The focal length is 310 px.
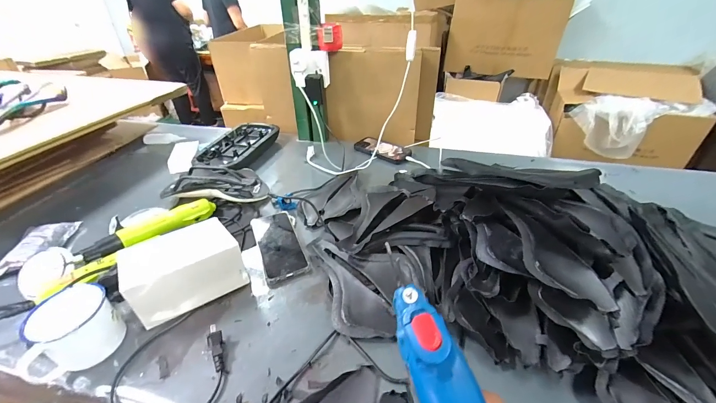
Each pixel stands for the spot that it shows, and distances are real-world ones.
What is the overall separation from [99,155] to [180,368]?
2.558ft

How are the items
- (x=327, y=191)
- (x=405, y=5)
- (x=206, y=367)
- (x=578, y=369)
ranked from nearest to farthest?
(x=578, y=369), (x=206, y=367), (x=327, y=191), (x=405, y=5)

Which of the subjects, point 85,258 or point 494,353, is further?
point 85,258

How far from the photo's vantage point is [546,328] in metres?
0.399

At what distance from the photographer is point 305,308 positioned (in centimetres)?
49.8

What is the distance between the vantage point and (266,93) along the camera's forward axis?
103.8cm

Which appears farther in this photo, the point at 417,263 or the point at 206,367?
the point at 417,263

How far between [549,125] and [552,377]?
8.290 feet

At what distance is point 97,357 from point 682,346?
2.564ft

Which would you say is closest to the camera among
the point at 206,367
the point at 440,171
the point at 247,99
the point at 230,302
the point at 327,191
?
the point at 206,367

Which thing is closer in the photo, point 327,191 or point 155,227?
point 155,227

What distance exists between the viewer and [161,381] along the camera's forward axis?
405mm

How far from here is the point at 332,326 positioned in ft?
1.507

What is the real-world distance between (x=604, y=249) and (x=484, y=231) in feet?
0.484

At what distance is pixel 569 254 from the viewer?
0.403 metres

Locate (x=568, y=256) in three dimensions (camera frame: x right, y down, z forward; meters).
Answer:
(0.274, 0.071, 0.401)

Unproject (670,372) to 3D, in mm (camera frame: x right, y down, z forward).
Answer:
(381, 209, 375)

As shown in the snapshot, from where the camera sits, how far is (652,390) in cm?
37.0

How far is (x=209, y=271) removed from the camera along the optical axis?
46.2 cm

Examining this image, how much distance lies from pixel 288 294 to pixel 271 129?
63.2 cm

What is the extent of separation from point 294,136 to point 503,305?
868 millimetres

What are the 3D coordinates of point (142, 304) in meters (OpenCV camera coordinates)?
(-0.305, 0.146, 0.436)

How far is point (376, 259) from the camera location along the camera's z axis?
53.0 cm
